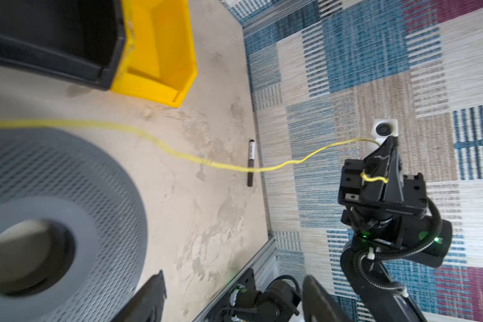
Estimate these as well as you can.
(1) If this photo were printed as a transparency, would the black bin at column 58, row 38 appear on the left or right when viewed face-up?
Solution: left
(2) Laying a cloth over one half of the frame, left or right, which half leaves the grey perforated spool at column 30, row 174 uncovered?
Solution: right
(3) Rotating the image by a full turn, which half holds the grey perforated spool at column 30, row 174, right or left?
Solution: left
